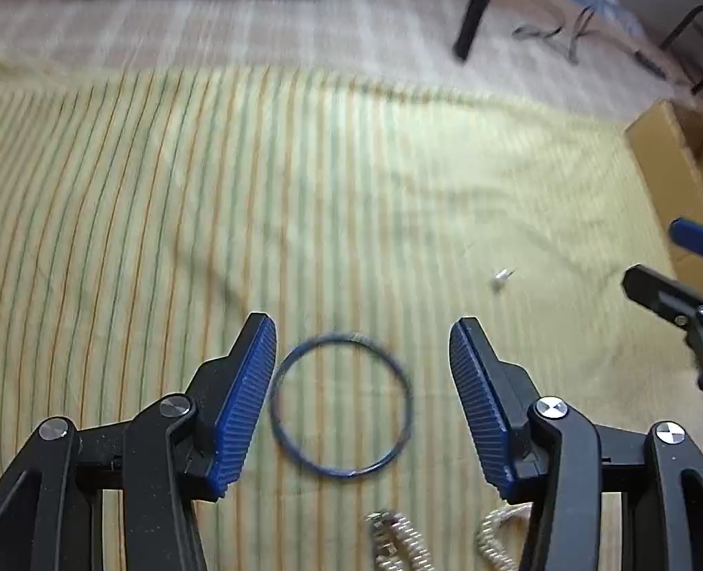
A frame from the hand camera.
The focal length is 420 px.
Of the surface at 173,441 and the surface at 199,94, the shallower in depth is the surface at 173,441.
From the lens, the surface at 652,29 is about 1458 millimeters away.
Between the surface at 646,271 and the surface at 276,9, the one that lies farther from the camera is the surface at 276,9.
Of the surface at 252,508 and the surface at 218,468, the one nearer the lens is the surface at 218,468.
Measured in 3D, the distance from the surface at 199,94 to the surface at 646,271 is 264 millimeters.
The surface at 173,441 lies at a distance from the surface at 218,468 of about 10 millimeters.
